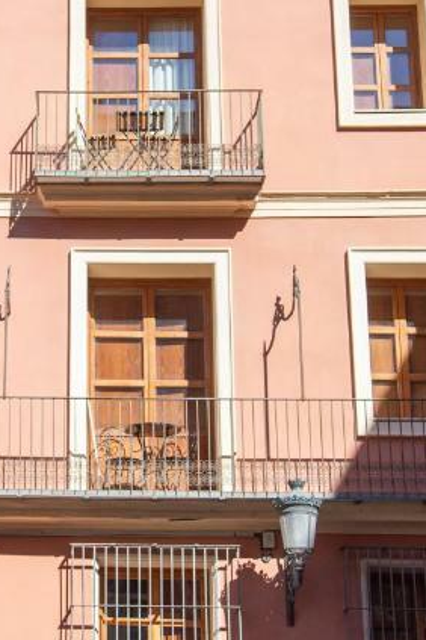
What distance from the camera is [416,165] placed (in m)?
17.2

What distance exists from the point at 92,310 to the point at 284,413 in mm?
2427

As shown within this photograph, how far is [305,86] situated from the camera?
17.4 m

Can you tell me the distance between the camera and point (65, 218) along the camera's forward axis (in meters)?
16.9

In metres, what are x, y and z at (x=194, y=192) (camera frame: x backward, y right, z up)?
(-16.59, -0.20, 1.35)

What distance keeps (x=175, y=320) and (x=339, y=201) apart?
2.19m

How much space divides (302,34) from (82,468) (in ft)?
18.0

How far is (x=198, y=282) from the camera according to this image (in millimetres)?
17155

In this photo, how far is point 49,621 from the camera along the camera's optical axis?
15742 mm

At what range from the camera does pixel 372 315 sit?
17120mm

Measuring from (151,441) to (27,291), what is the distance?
207cm

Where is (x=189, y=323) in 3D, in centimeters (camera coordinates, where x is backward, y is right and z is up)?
(-1712, -26, -3)

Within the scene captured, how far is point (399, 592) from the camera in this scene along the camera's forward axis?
16.2m

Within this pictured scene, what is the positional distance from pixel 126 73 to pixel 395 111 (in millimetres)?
3115

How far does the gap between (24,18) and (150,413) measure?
4.72 meters

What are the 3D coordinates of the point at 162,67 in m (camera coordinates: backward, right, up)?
(-17.88, -0.58, 2.91)

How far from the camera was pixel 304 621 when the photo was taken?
1579 centimetres

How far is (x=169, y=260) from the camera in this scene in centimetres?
1681
